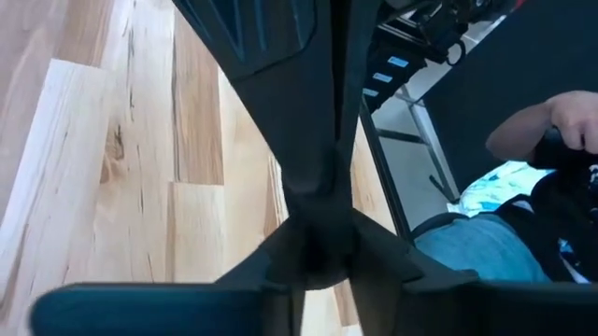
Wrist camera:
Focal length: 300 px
Camera-to-surface at x=431, y=302 range? (in centimeters) No need to be exact. Just the number.
=> 5
How far does the camera sit from the surface at x=356, y=50? (in centimeters) No need to be exact. Just the number.
=> 7
Measure how far the surface at x=23, y=242 and the surface at x=431, y=302 are from each other. (in centimeters) No need to be exact. Just the number.
=> 22
Estimate depth: the surface at x=342, y=231. (in centimeters) No need to be exact. Just the number.
=> 9
How far is the surface at x=455, y=52 from me, looking through this camera? (in centimeters) No need to be exact. Just the number.
=> 61
